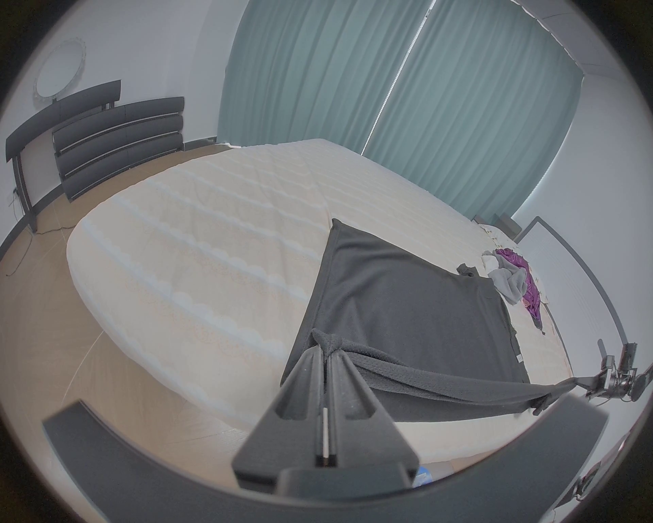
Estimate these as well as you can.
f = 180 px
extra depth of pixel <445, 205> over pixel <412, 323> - 34.5 inches
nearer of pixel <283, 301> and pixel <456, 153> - Pixel <283, 301>
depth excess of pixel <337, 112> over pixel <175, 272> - 42.6 inches
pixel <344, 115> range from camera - 49.4 inches
